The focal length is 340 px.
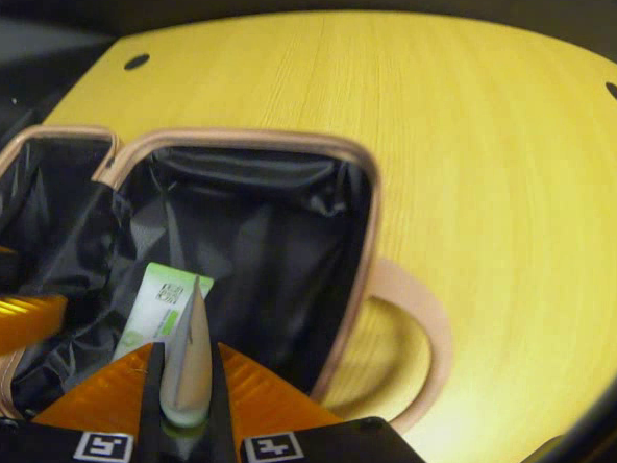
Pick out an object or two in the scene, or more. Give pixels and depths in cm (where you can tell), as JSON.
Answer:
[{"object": "suitcase", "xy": [240, 141], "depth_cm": 24.7}, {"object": "wooden table", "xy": [499, 162]}, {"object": "pale carry handle", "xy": [416, 339], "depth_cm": 23.4}, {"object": "grey-white tube", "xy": [187, 360]}]

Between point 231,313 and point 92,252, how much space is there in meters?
0.13

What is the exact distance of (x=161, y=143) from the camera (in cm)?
25.7

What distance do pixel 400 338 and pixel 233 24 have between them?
551 millimetres

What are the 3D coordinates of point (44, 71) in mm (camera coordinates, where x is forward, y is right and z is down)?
(454, -525, -392)

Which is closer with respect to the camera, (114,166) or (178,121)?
(114,166)

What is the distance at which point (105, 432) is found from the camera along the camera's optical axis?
0.189 feet

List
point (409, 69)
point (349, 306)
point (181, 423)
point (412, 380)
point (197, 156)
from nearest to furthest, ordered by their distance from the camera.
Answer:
point (181, 423), point (349, 306), point (412, 380), point (197, 156), point (409, 69)

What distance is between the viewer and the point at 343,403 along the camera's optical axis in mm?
218

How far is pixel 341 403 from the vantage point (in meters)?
0.22

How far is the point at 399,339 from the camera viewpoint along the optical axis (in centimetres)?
23.5

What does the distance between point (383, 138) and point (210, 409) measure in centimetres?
30.9

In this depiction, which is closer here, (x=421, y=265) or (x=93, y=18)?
(x=421, y=265)

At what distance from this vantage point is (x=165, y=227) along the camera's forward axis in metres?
0.28

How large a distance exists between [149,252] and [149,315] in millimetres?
72

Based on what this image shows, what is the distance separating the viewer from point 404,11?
0.41 meters

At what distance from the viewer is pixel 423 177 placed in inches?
11.83

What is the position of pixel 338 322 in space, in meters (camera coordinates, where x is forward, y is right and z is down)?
(0.187, 0.020, 0.059)
